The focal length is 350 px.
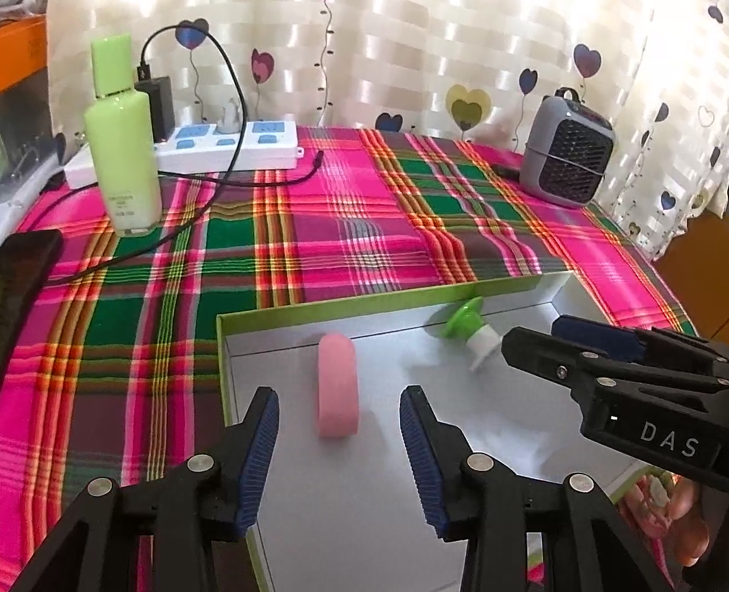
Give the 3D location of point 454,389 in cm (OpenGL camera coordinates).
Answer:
(5.1, -5.2, -18.6)

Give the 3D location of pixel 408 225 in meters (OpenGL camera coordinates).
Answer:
(0.037, 0.058, -0.284)

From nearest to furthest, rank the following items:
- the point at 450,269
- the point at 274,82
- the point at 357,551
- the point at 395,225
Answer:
1. the point at 357,551
2. the point at 450,269
3. the point at 395,225
4. the point at 274,82

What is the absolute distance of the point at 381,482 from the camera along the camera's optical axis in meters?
0.145

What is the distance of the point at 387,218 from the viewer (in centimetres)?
28.8

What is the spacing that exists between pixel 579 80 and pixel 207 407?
2.351 feet

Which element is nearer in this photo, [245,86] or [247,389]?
[247,389]

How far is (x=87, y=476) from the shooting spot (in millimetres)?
112

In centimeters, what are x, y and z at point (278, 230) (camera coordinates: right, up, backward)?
(-6.3, 4.9, -24.9)

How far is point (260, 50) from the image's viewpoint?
13.60 inches

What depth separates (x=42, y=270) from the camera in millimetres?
173

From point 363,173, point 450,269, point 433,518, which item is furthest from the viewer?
point 363,173

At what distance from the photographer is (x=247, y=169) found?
30.7 centimetres

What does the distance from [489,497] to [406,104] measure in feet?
1.608

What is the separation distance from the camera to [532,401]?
7.44 inches

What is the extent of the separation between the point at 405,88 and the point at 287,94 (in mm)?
161

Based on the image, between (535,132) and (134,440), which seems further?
(535,132)

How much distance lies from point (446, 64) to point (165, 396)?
1.695 feet

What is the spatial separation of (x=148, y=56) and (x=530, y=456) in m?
0.561

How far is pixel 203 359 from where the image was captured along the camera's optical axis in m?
0.169

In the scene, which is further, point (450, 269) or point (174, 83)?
point (174, 83)

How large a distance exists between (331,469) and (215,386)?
7.1 cm

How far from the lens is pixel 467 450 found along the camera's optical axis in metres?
0.082
